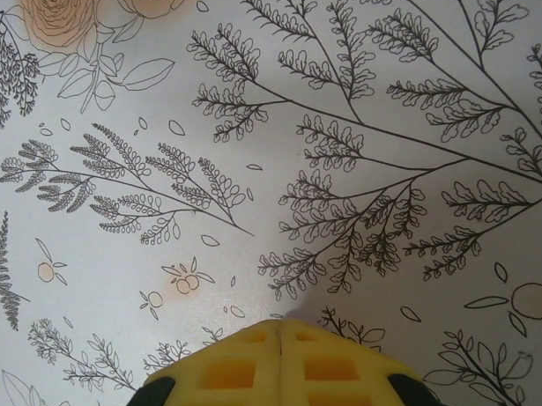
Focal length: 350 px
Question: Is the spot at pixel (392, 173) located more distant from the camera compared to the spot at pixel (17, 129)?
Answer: No

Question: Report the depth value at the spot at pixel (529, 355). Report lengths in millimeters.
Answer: Its depth is about 80 millimeters.

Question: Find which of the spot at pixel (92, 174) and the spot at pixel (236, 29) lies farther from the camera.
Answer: The spot at pixel (92, 174) is the more distant one.

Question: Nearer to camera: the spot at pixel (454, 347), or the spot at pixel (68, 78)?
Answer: The closer one is the spot at pixel (454, 347).

